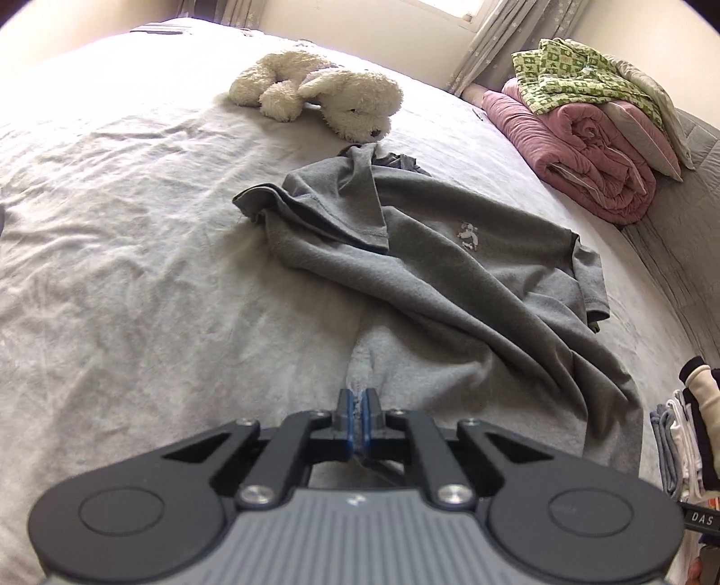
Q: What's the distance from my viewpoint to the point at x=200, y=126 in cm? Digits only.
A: 34.3
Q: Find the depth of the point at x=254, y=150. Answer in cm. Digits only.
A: 34.5
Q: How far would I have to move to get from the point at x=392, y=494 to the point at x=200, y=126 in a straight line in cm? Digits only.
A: 44.5
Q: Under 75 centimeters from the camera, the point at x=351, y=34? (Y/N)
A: N.
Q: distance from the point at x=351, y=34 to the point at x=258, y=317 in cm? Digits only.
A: 240.8
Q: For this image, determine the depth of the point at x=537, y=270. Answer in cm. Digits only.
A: 38.1
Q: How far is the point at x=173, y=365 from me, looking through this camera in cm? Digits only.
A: 17.5
